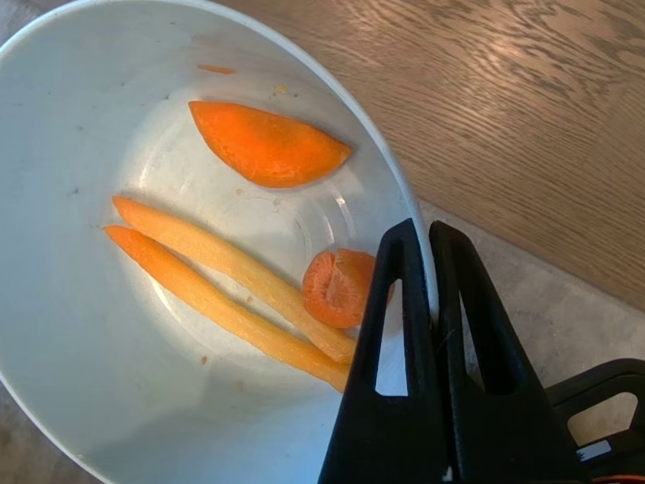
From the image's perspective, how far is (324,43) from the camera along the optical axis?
729mm

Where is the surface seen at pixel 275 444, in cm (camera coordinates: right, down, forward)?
(-1.3, 5.8, 14.7)

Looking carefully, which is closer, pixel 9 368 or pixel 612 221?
pixel 9 368

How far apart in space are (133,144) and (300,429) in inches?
3.84

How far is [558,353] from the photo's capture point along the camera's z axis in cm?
73.5

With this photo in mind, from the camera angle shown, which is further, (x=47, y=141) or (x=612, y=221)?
(x=612, y=221)

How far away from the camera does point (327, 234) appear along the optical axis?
15.6cm

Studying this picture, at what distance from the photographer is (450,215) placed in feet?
2.415

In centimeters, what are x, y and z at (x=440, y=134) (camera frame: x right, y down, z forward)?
(17.0, -15.4, 71.7)

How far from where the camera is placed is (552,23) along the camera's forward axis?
659 mm

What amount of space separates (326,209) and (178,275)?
0.168 feet

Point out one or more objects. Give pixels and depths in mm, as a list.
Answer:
- scraps (240, 266): 160 mm
- white bowl (98, 327): 162 mm

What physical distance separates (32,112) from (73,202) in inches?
1.22

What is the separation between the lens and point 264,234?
0.530 ft

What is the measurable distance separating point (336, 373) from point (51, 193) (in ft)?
0.313

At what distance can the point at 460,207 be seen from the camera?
72.9 centimetres

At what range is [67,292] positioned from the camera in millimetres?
158

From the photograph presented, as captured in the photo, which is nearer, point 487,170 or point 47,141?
point 47,141
